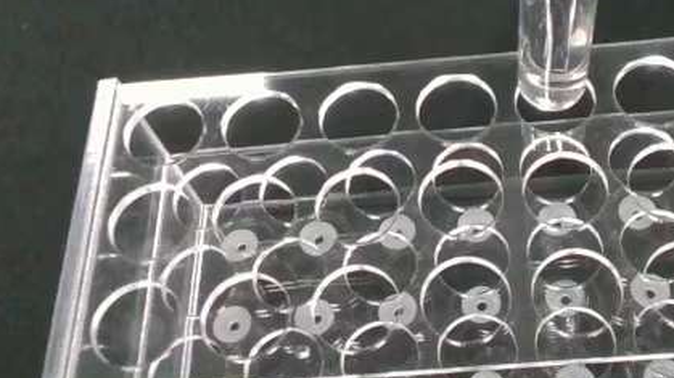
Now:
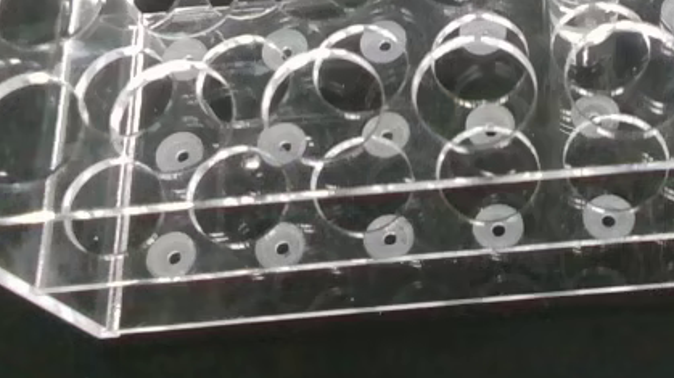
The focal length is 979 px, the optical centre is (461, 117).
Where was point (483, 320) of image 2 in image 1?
out of view
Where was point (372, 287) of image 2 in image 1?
out of view
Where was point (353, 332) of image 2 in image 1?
out of view
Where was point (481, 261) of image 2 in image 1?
out of view
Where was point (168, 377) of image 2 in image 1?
out of view
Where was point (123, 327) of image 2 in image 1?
out of view
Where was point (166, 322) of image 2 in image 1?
out of view
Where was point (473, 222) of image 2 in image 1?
out of view
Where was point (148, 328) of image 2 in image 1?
out of view
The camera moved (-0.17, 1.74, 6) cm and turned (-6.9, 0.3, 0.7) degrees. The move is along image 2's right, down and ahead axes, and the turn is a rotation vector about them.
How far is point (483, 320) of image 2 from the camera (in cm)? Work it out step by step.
In image 1: out of view, so can't triangulate
Estimated depth ≈ 20.9 cm
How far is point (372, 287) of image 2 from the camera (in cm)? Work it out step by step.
In image 1: out of view, so can't triangulate
Estimated depth ≈ 21.4 cm
